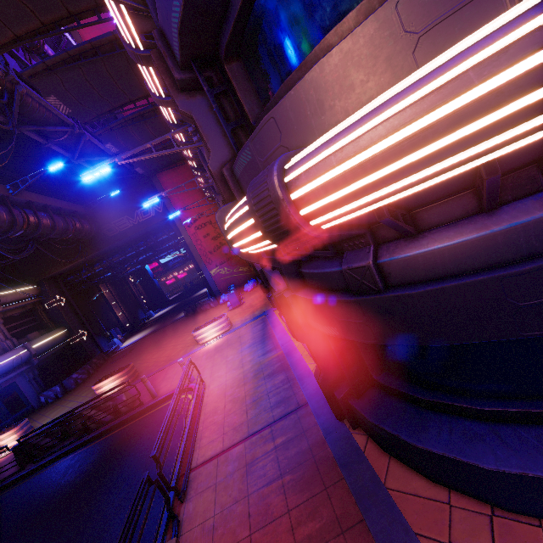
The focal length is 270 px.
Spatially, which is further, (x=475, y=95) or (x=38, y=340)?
(x=38, y=340)

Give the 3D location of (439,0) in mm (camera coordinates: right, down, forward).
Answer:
(1189, -1914, 1917)

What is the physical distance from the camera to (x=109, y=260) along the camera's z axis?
92.3 ft

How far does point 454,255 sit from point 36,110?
1851 cm

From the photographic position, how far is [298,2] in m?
2.97

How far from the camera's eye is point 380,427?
170 inches

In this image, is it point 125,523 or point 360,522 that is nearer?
point 360,522

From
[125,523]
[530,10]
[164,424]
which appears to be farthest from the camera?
[164,424]

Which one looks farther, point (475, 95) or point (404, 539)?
point (404, 539)

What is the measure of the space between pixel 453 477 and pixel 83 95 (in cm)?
1648

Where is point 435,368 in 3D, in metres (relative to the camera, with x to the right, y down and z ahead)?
(2.33, 1.38, 3.86)

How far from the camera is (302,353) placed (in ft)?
29.9

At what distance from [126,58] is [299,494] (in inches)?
590

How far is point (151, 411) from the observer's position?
1100 centimetres

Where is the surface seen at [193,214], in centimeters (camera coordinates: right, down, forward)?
(-693, -506, 2397)

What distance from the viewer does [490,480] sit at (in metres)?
3.19

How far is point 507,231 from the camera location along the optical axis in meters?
2.35

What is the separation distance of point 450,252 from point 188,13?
163 inches

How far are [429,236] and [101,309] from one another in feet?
122

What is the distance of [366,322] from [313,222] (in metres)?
1.60

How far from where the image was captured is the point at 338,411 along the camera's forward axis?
562 cm

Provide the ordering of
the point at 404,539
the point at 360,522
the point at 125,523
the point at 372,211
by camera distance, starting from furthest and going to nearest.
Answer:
the point at 125,523, the point at 360,522, the point at 404,539, the point at 372,211

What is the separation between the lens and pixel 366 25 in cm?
216
